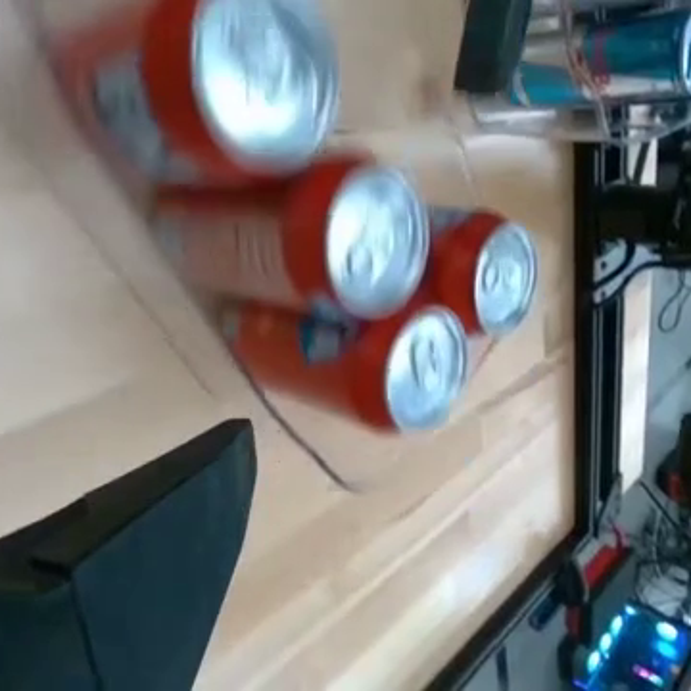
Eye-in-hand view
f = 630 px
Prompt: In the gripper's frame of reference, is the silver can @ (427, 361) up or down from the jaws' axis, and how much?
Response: 4.6 cm down.

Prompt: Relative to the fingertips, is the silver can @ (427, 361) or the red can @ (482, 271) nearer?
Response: The silver can.

